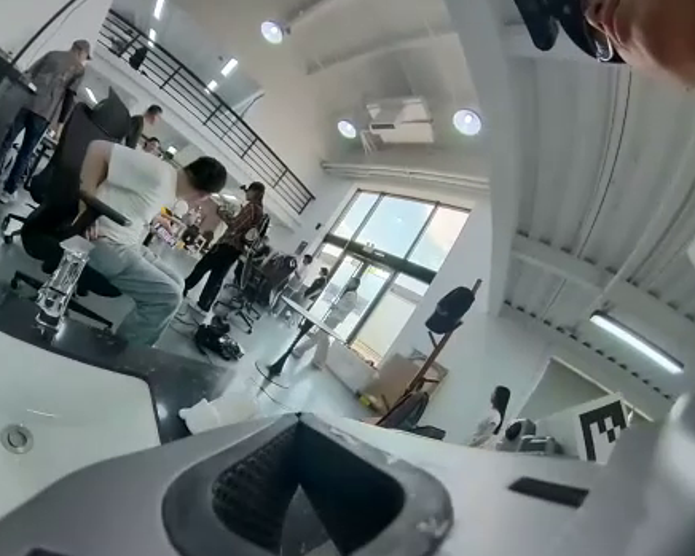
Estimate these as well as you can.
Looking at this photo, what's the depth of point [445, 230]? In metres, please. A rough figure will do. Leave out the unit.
5.32
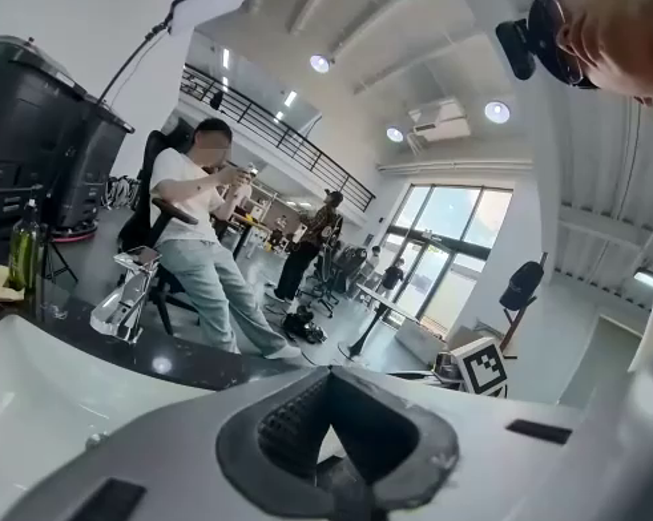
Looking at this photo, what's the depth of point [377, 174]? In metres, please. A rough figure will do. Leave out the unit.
6.58
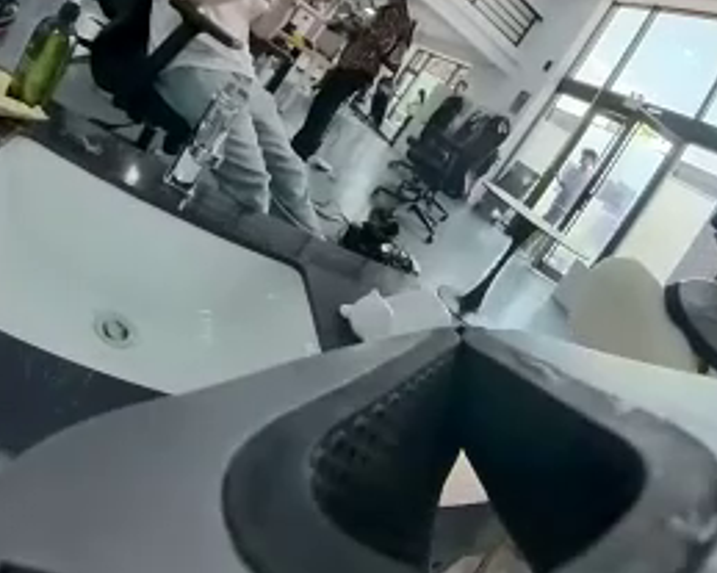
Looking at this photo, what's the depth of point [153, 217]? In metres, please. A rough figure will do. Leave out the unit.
0.56
